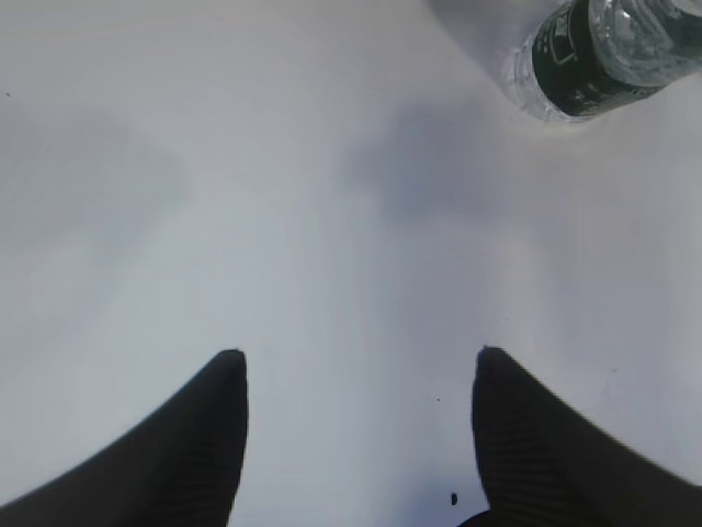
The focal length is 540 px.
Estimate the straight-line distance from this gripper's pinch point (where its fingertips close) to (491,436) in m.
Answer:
0.030

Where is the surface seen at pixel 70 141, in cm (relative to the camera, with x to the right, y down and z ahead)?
(-14.1, -5.3, 27.4)

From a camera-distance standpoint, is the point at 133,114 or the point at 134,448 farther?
the point at 133,114

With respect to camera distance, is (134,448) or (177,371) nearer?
(134,448)

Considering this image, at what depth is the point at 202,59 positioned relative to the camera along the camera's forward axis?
28.2 cm

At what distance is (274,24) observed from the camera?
28.7cm

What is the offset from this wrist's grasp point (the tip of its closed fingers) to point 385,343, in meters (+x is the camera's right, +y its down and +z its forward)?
(0.016, 0.020, 0.165)

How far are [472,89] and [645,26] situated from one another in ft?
0.340

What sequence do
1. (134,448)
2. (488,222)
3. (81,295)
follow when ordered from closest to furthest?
(134,448) → (81,295) → (488,222)

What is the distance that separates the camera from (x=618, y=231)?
0.994 feet

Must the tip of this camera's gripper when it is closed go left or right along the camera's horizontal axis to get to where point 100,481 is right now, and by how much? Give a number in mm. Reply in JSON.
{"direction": "left", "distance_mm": 35}

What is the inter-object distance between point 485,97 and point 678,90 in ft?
0.374

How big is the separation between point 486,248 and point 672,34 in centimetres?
13.1

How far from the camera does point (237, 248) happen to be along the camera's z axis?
28.0 cm

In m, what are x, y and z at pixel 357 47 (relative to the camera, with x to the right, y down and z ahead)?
(0.003, -0.106, 0.291)

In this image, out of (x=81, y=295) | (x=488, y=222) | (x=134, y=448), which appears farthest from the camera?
(x=488, y=222)

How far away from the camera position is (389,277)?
288 millimetres

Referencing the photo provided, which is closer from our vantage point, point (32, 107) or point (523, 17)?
point (32, 107)

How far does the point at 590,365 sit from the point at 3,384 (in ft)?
0.990

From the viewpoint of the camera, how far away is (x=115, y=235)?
0.274m

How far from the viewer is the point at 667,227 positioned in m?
0.306

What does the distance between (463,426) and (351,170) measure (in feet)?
0.486

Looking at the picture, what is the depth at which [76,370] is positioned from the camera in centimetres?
26.9

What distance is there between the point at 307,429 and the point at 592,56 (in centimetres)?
22.0

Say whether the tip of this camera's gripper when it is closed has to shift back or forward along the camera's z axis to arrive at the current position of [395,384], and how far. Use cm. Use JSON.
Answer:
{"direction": "forward", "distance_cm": 16.4}

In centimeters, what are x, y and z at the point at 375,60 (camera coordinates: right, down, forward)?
(1.3, -10.0, 29.2)

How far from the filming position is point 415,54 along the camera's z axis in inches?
11.61
